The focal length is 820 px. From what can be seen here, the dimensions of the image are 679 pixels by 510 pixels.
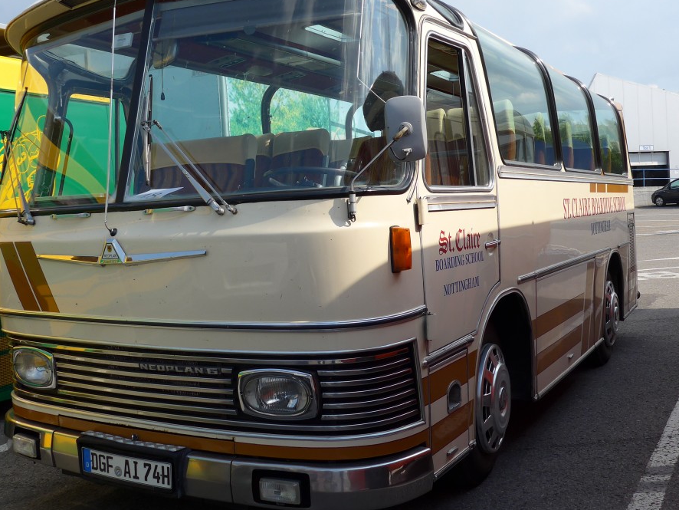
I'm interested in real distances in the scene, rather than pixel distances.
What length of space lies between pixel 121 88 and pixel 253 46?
69 cm

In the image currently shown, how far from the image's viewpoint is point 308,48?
11.9 feet

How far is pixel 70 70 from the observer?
430 centimetres

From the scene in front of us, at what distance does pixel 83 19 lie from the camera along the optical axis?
13.8 feet

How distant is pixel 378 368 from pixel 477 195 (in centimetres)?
141

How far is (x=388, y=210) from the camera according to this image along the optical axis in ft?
11.5

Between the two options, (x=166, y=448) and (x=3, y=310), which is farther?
(x=3, y=310)

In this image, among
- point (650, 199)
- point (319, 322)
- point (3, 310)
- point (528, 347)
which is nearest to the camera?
point (319, 322)

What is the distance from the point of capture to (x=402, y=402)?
3534 mm

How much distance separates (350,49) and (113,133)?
120 centimetres

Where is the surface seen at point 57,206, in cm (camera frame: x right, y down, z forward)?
(-141, -24, 402)

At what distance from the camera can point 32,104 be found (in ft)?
14.5

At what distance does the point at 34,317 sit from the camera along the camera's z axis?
4.08 metres

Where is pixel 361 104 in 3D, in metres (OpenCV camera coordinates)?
(0.10, -0.66, 3.56)

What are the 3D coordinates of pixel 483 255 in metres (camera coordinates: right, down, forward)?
(0.78, 0.00, 4.48)

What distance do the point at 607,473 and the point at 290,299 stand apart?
2.66 metres

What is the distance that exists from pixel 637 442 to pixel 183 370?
337 centimetres

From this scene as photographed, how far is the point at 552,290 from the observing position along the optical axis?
19.0 ft

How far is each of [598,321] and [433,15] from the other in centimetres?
422

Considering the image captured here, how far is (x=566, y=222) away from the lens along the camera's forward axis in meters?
6.28

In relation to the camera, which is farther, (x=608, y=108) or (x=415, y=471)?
(x=608, y=108)

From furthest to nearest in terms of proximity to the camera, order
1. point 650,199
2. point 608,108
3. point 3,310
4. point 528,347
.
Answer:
point 650,199, point 608,108, point 528,347, point 3,310
